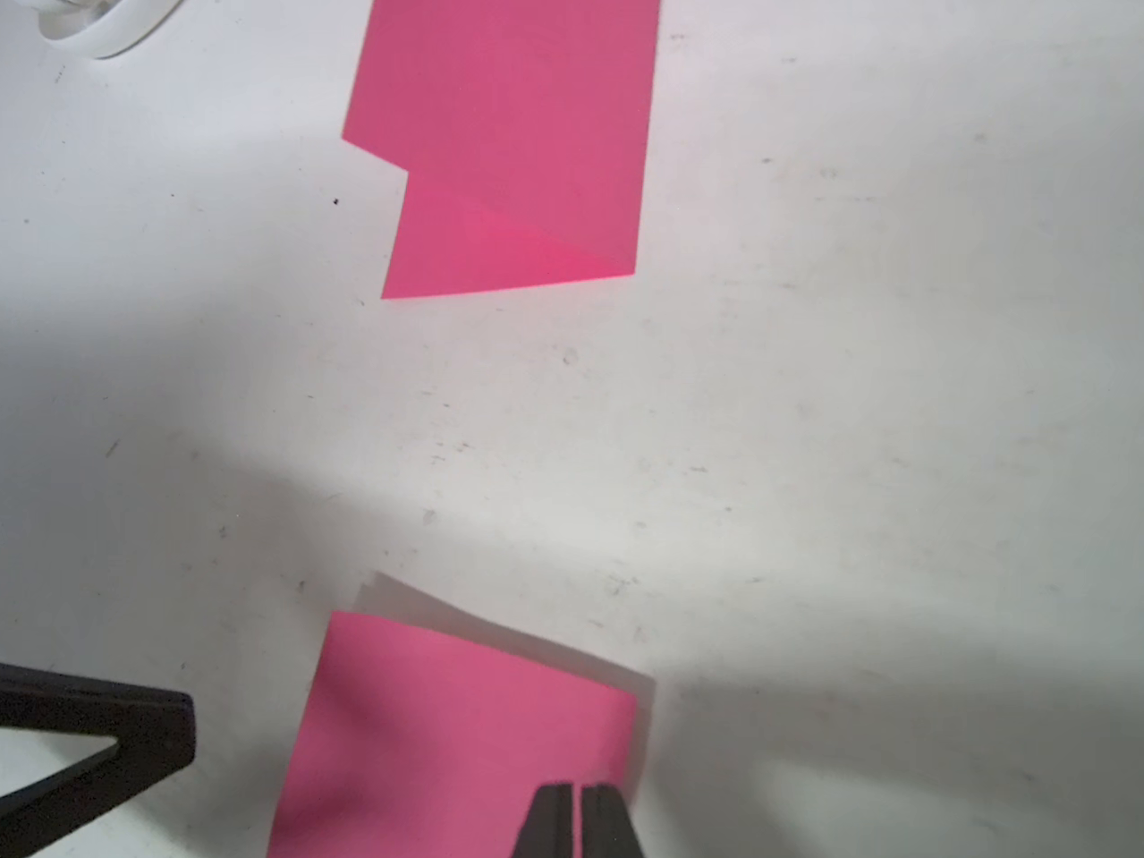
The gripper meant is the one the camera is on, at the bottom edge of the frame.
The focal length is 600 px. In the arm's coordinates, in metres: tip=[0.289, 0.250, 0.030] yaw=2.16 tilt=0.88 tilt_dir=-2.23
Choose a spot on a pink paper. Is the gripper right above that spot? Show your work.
Pink paper: pixel (437, 731)
Going straight down, the gripper lands at: (613, 797)
Gap right in the image ~ -0.037 m
Gap up in the image ~ 0.010 m
Image right, in the arm's axes = (cos(yaw), sin(yaw)) = (cos(2.16), sin(2.16)) = (-0.556, 0.831)
Image up, in the arm's axes = (-sin(yaw), cos(yaw)) = (-0.831, -0.556)
Move = gap right * image right + gap up * image up = -0.037 * (-0.556, 0.831) + 0.010 * (-0.831, -0.556) = (0.012, -0.036) m
New position = tip + move = (0.289, 0.250) + (0.012, -0.036) = (0.301, 0.214) m
Distance to move = sqrt(0.012**2 + (-0.036)**2) = 0.038 m
Lined up (within 0.02 m)? 0.038 >= 0.02, so no
